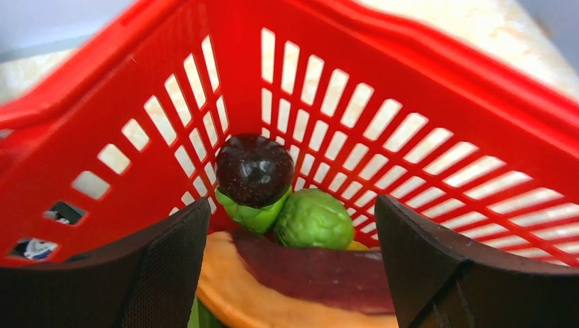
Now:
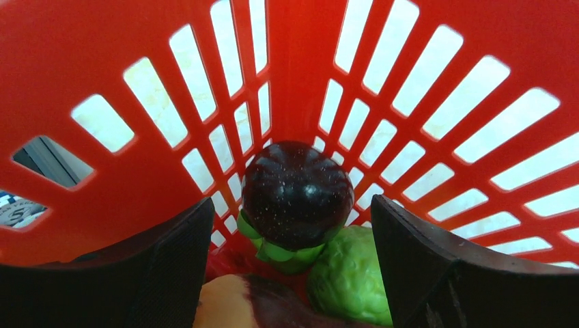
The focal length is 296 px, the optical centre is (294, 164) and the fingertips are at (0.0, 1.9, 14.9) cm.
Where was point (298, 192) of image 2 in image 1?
[254, 165]
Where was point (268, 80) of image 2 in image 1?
[222, 94]
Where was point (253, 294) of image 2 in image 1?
[235, 240]
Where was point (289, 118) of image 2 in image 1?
[241, 117]
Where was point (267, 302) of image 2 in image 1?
[246, 243]
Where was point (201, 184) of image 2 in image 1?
[187, 171]
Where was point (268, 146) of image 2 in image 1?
[229, 139]
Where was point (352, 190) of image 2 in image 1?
[294, 162]
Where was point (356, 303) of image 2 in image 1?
[308, 236]
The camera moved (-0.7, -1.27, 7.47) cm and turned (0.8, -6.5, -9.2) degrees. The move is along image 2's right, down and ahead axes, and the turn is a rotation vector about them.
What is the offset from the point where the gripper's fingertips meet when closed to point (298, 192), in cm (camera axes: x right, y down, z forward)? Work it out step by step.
Same point in image 1: (254, 165)
Lens distortion: small
Corrected for the turn = (254, 165) rotated by (-0.8, 6.5, 9.2) degrees = (288, 165)
Parallax in y = 165 − 192 = -27 px
Pixels from centre = 165 − 164 = 1 px
Depth = (focal length × move down − pixels from centre × move ahead) ÷ parallax = (296 × (-1.27) − 1 × 7.47) ÷ (-27) = (-375.92 − 7.47) ÷ (-27) = -383.39 ÷ (-27) = 14.2 cm
Right of the camera = (x − centre x) × depth ÷ focal length = (298 − 294) × 14.2 ÷ 296 = 0.2 cm
Down from the camera = (y − centre y) × depth ÷ focal length = (192 − 164) × 14.2 ÷ 296 = 1.3 cm
From the fingertips = (right, down, depth) − fingertips = (0.2, 1.3, 14.2) − (0.0, 1.9, 14.9) = (0.2, -0.6, -0.7) cm
Between the fingers? yes
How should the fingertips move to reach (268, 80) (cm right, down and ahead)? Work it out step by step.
Same point in image 1: (222, 94)
Lens distortion: small
Corrected for the turn = (222, 94) rotated by (-0.8, 6.5, 9.2) degrees = (268, 92)
Parallax in y = 92 − 80 = 12 px
Pixels from centre = 92 − 164 = -72 px
Depth = (focal length × move down − pixels from centre × move ahead) ÷ parallax = (296 × (-1.27) − (-72) × 7.47) ÷ 12 = (-375.92 − (-537.84)) ÷ 12 = 161.92 ÷ 12 = 13.5 cm
Right of the camera = (x − centre x) × depth ÷ focal length = (268 − 294) × 13.5 ÷ 296 = -1.2 cm
Down from the camera = (y − centre y) × depth ÷ focal length = (80 − 164) × 13.5 ÷ 296 = -3.8 cm
From the fingertips = (right, down, depth) − fingertips = (-1.2, -3.8, 13.5) − (0.0, 1.9, 14.9) = (-1.2, -5.7, -1.4) cm
Between the fingers? no
